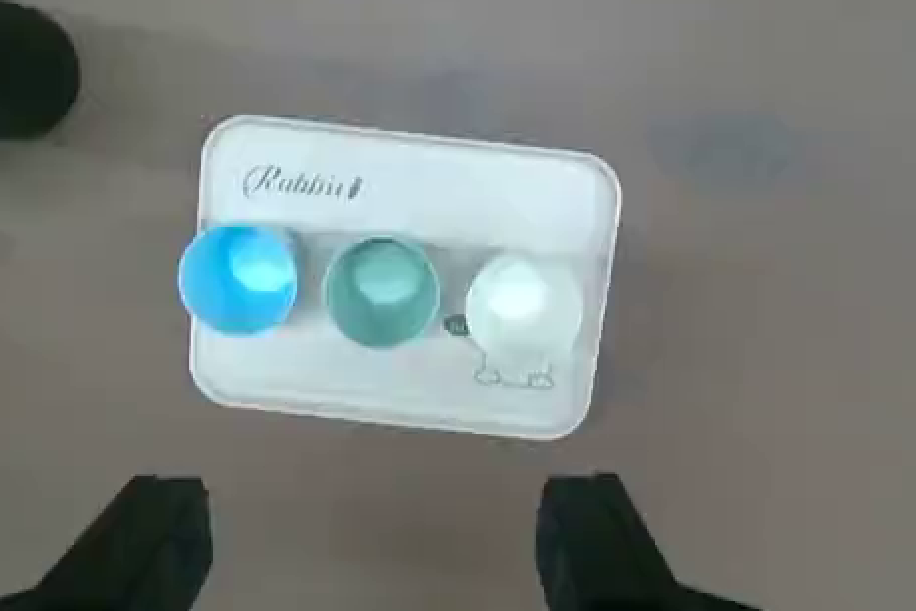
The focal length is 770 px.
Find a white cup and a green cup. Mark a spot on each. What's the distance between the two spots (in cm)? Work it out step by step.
White cup: pixel (524, 307), depth ≈ 58.3 cm
Green cup: pixel (381, 291), depth ≈ 54.5 cm
Gap in the image plane ≈ 10.7 cm
Depth gap = 58.3 - 54.5 = 3.8 cm
Total distance = sqrt(gap in the image plane^2 + depth gap^2) = sqrt(10.7^2 + 3.8^2) = 11.4 cm
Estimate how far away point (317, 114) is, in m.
0.559
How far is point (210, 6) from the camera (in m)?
0.546
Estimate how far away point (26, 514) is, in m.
0.615
